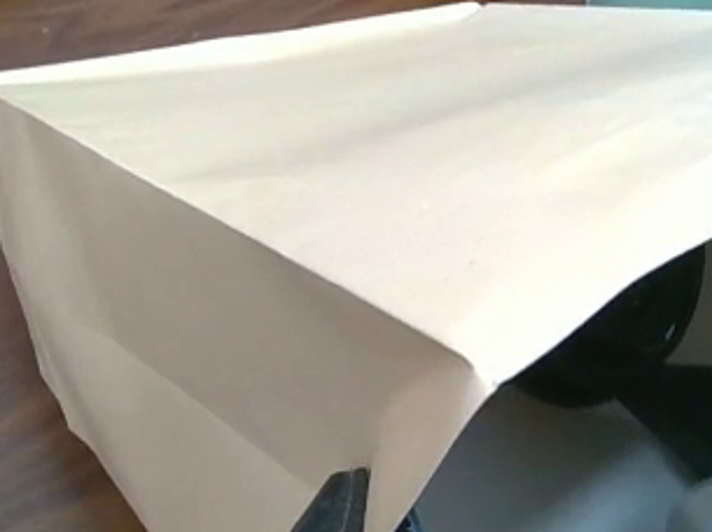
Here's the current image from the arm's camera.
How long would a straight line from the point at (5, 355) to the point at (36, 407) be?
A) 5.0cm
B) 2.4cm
B
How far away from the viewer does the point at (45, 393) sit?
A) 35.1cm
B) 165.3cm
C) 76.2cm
A
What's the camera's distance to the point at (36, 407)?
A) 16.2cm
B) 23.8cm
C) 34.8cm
C
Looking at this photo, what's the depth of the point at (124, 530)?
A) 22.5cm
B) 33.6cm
B
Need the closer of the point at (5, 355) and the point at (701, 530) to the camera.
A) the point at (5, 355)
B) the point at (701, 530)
B
